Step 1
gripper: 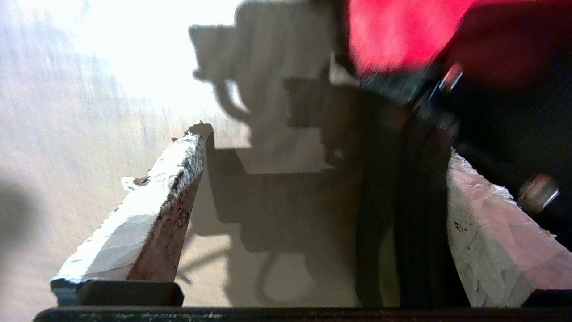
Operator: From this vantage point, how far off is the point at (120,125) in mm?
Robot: 143 mm.
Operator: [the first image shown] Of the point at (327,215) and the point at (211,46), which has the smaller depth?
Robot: The point at (211,46).
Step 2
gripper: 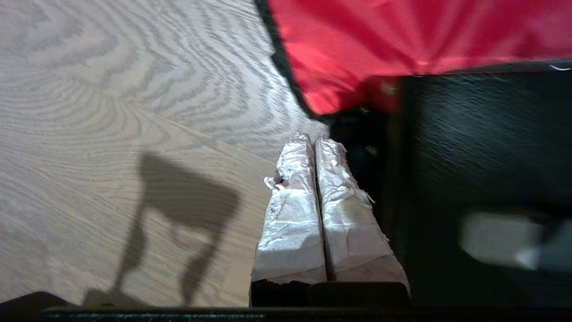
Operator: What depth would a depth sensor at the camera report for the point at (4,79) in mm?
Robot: 387 mm.
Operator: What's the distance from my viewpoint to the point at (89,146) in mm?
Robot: 382 mm.
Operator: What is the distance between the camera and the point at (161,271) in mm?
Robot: 406 mm.
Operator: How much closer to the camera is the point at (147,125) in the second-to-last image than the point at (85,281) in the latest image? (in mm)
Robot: 300 mm.
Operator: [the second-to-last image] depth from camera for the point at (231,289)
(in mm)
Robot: 195 mm.
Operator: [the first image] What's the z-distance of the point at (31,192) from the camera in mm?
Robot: 151 mm.
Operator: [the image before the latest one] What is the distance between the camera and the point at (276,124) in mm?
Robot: 152 mm.
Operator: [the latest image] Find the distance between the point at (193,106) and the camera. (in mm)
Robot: 335 mm.
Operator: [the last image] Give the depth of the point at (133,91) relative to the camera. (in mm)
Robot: 348 mm.
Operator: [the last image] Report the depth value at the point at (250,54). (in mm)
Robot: 305 mm.
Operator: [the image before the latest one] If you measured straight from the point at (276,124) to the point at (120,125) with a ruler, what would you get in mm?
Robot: 79 mm.
